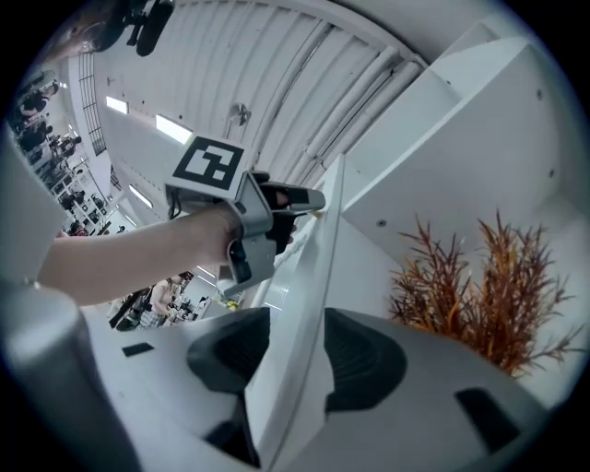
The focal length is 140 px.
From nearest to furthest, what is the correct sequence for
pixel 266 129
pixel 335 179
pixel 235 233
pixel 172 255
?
pixel 172 255 < pixel 235 233 < pixel 335 179 < pixel 266 129

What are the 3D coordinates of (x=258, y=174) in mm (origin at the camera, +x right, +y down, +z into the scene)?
(-35, -61, 124)

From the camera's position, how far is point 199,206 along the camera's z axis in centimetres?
14.5

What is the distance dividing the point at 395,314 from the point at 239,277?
0.19 metres

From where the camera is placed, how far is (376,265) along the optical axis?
7.44 inches

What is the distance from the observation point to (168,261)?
95 millimetres

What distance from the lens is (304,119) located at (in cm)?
108.0

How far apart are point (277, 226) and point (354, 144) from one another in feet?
3.36

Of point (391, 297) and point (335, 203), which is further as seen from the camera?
point (335, 203)

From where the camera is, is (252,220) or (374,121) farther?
(374,121)

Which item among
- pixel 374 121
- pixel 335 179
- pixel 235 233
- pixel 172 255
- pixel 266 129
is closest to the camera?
pixel 172 255

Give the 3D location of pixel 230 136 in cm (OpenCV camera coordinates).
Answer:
(-77.1, -119.8, 134.0)

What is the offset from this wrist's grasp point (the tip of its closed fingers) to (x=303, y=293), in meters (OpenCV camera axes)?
(0.016, 0.004, 0.031)

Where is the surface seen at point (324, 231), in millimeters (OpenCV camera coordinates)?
(38, -8, 177)

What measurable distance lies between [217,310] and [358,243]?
8.372 feet

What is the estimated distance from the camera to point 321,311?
125 millimetres

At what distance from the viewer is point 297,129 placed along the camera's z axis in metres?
1.17

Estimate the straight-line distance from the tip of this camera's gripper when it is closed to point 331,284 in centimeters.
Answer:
5.6

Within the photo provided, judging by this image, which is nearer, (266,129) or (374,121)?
(374,121)

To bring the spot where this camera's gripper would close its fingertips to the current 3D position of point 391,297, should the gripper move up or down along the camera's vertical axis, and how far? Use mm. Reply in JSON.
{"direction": "down", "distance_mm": 30}

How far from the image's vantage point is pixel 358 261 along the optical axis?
17.5 centimetres

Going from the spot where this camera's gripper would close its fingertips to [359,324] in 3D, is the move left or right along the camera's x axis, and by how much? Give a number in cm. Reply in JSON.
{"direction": "right", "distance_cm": 4.2}

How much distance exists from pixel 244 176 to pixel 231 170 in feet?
0.04

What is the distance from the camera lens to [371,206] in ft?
0.58

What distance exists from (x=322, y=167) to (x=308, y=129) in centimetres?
51.3

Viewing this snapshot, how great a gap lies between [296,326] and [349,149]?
1.12m

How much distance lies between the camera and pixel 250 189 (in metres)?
0.12
